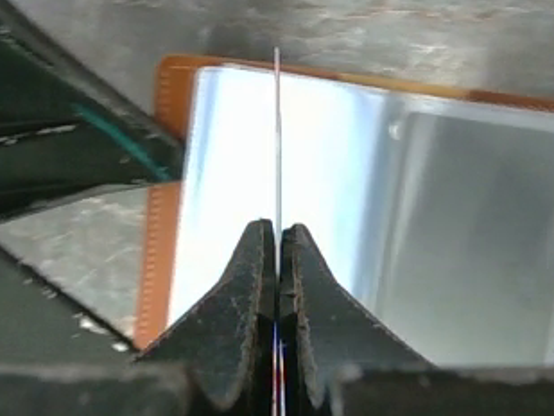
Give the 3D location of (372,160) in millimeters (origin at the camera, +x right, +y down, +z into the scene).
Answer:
(29, -15, 216)

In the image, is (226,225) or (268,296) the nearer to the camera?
(268,296)

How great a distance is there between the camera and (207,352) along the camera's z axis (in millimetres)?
84

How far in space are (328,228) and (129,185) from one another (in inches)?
2.54

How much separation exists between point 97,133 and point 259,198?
0.179 ft

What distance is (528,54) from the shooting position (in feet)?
0.672

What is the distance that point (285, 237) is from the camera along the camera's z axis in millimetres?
136

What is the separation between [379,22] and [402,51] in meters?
0.013

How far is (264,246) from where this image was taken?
12.9 centimetres

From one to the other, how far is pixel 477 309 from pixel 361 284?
0.036m

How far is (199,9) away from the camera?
0.842 feet

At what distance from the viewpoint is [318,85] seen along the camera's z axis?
0.731 feet

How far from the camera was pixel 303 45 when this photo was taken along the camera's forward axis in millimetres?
238

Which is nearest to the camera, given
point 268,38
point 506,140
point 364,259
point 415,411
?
point 415,411

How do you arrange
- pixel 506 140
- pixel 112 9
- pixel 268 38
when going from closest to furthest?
pixel 506 140 < pixel 268 38 < pixel 112 9

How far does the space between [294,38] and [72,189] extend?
3.54 inches

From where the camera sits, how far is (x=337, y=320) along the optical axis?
94mm

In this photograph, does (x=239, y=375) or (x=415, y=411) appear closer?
(x=415, y=411)

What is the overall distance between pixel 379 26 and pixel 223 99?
2.21 inches

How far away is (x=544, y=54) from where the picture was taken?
0.203 metres

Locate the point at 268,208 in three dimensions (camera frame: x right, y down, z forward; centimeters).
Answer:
(-0.3, 0.0, 22.9)

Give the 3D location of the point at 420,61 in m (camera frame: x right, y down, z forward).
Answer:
(0.046, -0.047, 0.220)

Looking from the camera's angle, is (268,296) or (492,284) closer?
(268,296)
